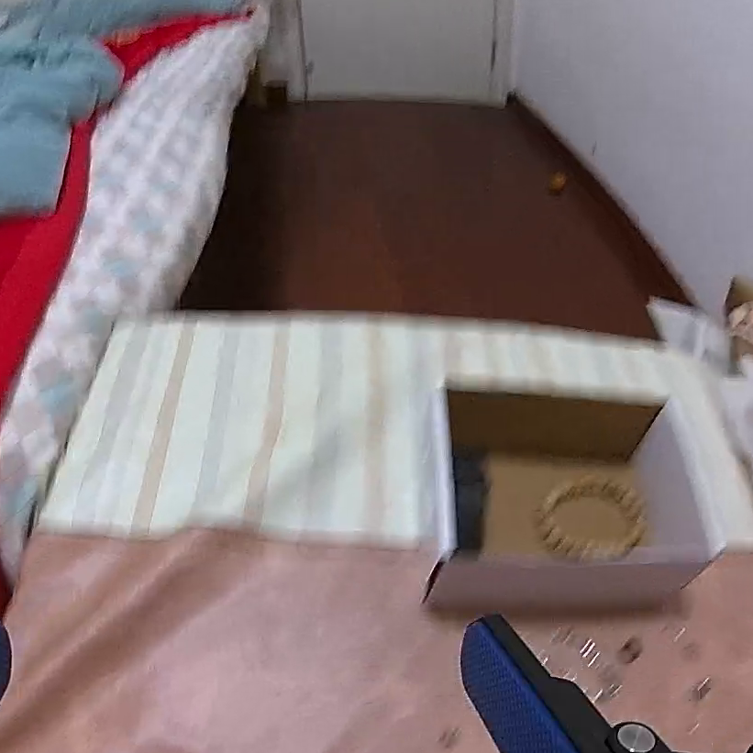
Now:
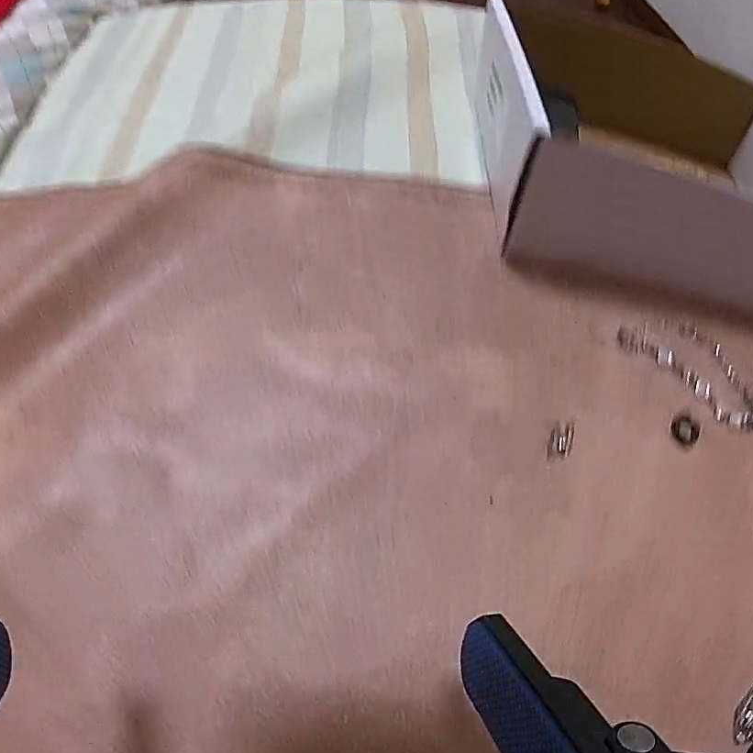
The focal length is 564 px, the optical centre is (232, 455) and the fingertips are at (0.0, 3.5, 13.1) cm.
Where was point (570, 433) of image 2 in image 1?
[457, 732]
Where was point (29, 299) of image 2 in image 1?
[91, 641]
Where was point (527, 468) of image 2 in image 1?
out of view
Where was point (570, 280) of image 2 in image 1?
[473, 614]
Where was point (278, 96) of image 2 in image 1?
[267, 463]
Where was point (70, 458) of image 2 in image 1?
[130, 748]
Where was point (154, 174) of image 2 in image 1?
[174, 538]
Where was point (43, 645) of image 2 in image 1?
out of view
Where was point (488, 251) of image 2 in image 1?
[413, 602]
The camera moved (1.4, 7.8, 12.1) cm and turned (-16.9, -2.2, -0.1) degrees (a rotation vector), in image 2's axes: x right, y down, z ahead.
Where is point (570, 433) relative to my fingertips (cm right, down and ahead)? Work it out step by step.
In image 1: (457, 732)
Lens distortion: too large to triangulate
Estimated depth ≈ 18.0 cm
Right of the camera ≈ 12.4 cm
Down from the camera ≈ -0.8 cm
Offset = (right, down, depth) − fingertips = (12.4, -0.8, 18.0) − (0.0, 3.5, 13.1) = (12.4, -4.3, 4.9) cm
Between the fingers? no
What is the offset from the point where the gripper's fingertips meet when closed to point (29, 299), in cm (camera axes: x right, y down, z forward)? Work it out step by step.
In image 1: (91, 641)
Lens distortion: too large to triangulate
Estimated depth ≈ 22.5 cm
Right of the camera ≈ -8.7 cm
Down from the camera ≈ -6.7 cm
Offset = (right, down, depth) − fingertips = (-8.7, -6.7, 22.5) − (0.0, 3.5, 13.1) = (-8.7, -10.2, 9.4) cm
Between the fingers? no
